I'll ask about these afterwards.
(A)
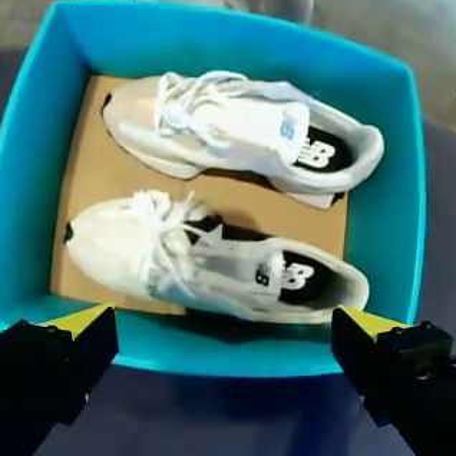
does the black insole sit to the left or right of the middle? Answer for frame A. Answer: Right.
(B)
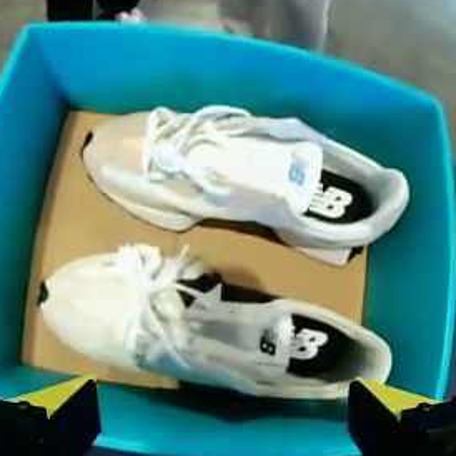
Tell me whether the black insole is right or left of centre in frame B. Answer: Right.
